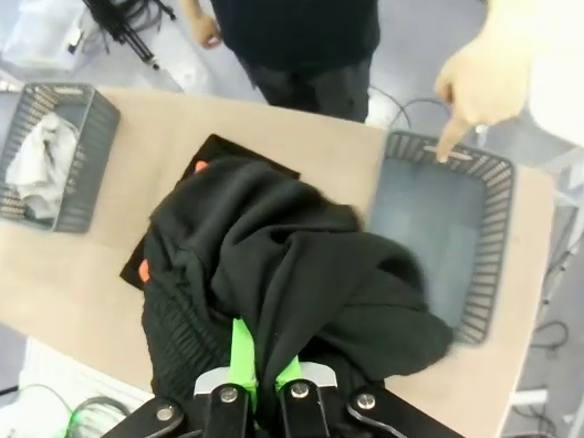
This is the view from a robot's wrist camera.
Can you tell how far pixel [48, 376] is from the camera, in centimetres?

It's about 88.7 cm away.

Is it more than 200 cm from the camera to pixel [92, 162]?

no

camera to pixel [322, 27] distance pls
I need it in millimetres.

About 715 mm.

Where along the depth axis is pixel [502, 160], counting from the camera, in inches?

I'd estimate 22.9 in.

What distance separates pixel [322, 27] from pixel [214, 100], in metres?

I'd say 0.258 m.

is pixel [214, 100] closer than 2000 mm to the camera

yes

